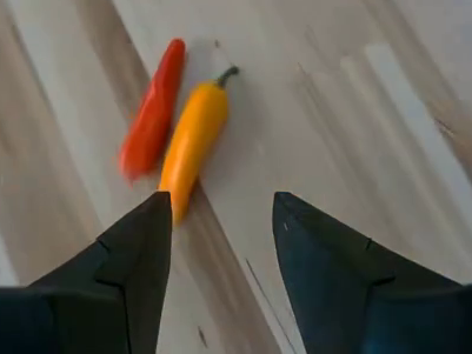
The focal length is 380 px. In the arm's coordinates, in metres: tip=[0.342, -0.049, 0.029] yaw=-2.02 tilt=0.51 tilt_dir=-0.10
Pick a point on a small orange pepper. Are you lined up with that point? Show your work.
Small orange pepper: pixel (192, 142)
Spot straight below the gripper: (238, 207)
Offset right in the picture ≈ -0.015 m
Offset up in the picture ≈ 0.024 m
Picture right, in the arm's axes = (cos(yaw), sin(yaw)) = (cos(-2.02), sin(-2.02)) = (-0.434, -0.901)
Picture up, in the arm's axes = (-sin(yaw), cos(yaw)) = (0.901, -0.434)
Move = offset right × picture right + offset up × picture up = -0.015 × (-0.434, -0.901) + 0.024 × (0.901, -0.434) = (0.028, 0.003) m
New position = tip + move = (0.342, -0.049) + (0.028, 0.003) = (0.370, -0.046) m
Distance to move = √(0.028² + 0.003²) = 0.028 m
Lined up (within 0.02 m)? 0.028 ≥ 0.02, so no
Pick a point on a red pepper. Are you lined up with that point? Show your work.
Red pepper: pixel (152, 124)
Spot straight below the gripper: (238, 207)
Offset right in the picture ≈ -0.033 m
Offset up in the picture ≈ 0.033 m
Picture right, in the arm's axes = (cos(yaw), sin(yaw)) = (cos(-2.02), sin(-2.02)) = (-0.434, -0.901)
Picture up, in the arm's axes = (-sin(yaw), cos(yaw)) = (0.901, -0.434)
Move = offset right × picture right + offset up × picture up = -0.033 × (-0.434, -0.901) + 0.033 × (0.901, -0.434) = (0.044, 0.015) m
New position = tip + move = (0.342, -0.049) + (0.044, 0.015) = (0.386, -0.034) m
Distance to move = √(0.044² + 0.015²) = 0.046 m
Lined up (within 0.02 m)? 0.046 ≥ 0.02, so no
